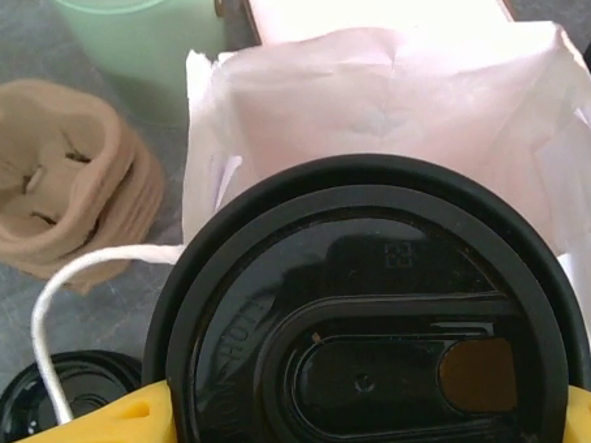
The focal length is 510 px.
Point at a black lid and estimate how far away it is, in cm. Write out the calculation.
Position in the image: (367, 325)
Edge pixels: (147, 346), (587, 349)
Span in the image = sqrt((587 - 147)^2 + (349 - 346)^2) = 440 px
True span ≈ 7.8 cm
Distance from the camera = focal length * true span / span in the image = 510 * 7.8 / 440 = 9.0 cm
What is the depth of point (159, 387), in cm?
8.9
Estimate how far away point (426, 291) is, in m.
0.091
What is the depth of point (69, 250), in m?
0.289
